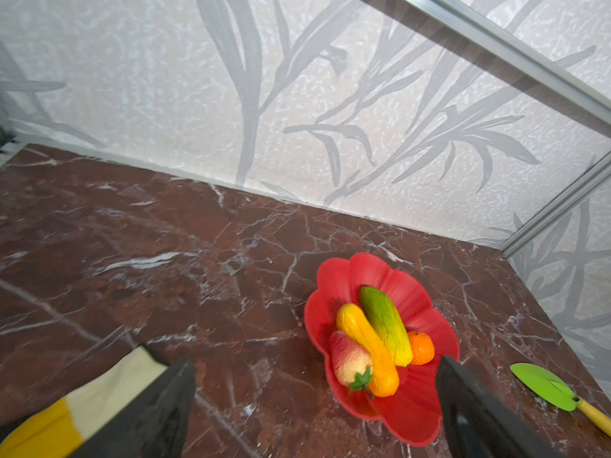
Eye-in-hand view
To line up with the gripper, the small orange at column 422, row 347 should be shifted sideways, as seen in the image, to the left.
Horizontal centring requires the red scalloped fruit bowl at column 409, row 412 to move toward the left.
